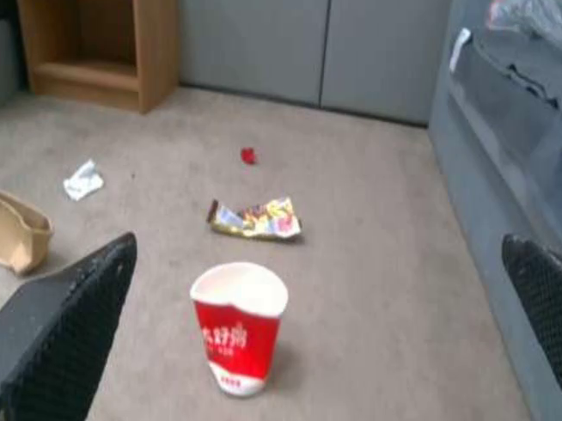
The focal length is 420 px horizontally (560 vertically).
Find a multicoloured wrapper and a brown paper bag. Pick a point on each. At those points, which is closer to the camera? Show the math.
Multicoloured wrapper: pixel (256, 220), depth: about 89.7 cm
Brown paper bag: pixel (2, 228), depth: about 73.9 cm
Compare the depths: 73.9 < 89.7
Closer to the camera: brown paper bag
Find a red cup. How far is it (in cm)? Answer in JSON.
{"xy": [240, 326], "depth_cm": 50.4}
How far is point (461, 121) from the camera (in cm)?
106.8
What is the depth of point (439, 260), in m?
0.853
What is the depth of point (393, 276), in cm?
79.6
